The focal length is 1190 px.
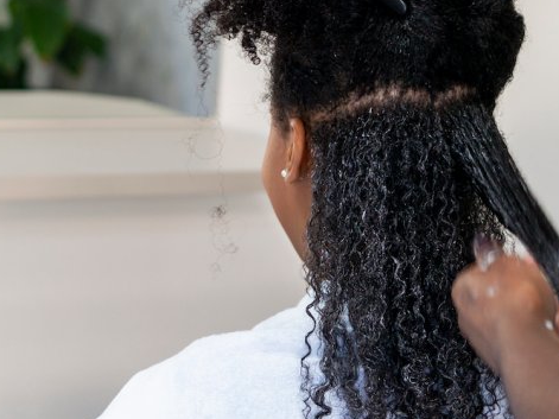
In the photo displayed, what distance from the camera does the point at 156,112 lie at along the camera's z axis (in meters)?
2.06

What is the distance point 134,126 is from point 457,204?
109 centimetres

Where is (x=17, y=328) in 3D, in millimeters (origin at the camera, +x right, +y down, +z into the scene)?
(-338, 153, 1535)

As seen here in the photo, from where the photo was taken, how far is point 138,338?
163 centimetres

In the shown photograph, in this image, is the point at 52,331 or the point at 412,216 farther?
the point at 52,331

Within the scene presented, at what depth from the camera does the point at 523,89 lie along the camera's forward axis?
6.46 feet

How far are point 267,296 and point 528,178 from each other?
1.84ft

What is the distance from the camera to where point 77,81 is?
2942mm

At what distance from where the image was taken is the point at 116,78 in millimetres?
2809

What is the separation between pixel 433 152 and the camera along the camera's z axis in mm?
896

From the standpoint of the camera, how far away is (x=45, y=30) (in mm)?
2825

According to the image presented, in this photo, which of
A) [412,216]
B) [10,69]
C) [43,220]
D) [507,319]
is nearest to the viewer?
[507,319]

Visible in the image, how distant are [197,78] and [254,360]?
4.86ft

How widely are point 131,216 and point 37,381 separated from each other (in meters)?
0.25

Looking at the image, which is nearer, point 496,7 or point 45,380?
point 496,7

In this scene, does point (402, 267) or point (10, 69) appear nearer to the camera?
point (402, 267)

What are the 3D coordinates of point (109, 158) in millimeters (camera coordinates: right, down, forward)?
(-234, -70, 1641)

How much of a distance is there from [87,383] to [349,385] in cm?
77

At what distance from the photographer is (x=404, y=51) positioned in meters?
0.89

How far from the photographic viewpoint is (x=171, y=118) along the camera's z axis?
6.46 ft

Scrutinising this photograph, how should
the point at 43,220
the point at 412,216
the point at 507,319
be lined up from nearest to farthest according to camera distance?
1. the point at 507,319
2. the point at 412,216
3. the point at 43,220

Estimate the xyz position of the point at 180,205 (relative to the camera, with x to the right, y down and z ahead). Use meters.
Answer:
(-0.14, 0.00, 1.64)
